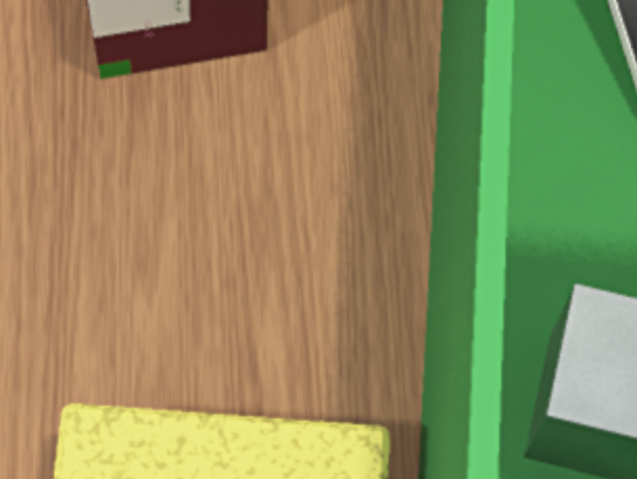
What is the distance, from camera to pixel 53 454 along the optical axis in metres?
0.46

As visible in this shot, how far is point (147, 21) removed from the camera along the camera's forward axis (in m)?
0.48

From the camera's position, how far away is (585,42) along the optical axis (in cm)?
51.8

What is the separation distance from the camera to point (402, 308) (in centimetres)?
48.2

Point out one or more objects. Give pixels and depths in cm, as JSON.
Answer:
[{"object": "cube", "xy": [604, 390], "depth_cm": 43.1}]

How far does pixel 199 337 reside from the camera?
0.47 metres

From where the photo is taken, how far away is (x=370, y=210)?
0.49m
